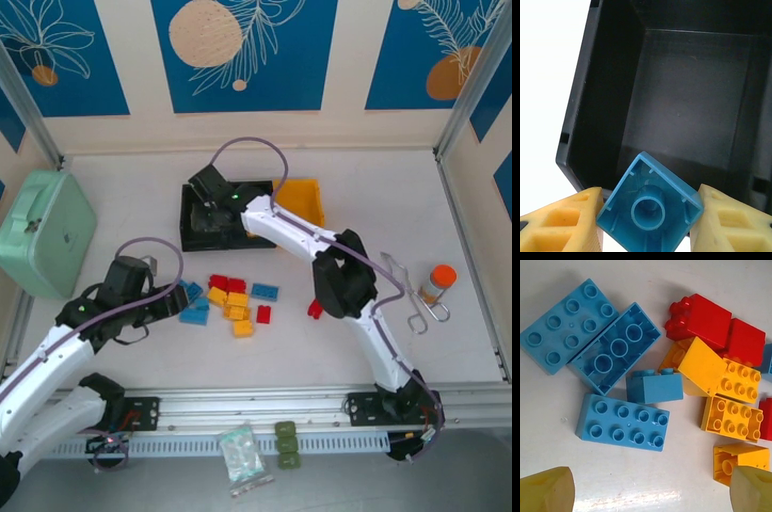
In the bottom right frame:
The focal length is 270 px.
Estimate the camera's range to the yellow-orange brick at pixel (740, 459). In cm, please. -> 22.5
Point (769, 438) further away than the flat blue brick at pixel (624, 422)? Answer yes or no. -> Yes.
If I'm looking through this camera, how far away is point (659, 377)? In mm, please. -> 189
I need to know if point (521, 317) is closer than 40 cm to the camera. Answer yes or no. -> Yes.
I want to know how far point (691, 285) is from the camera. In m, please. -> 0.240
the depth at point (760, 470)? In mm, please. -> 86
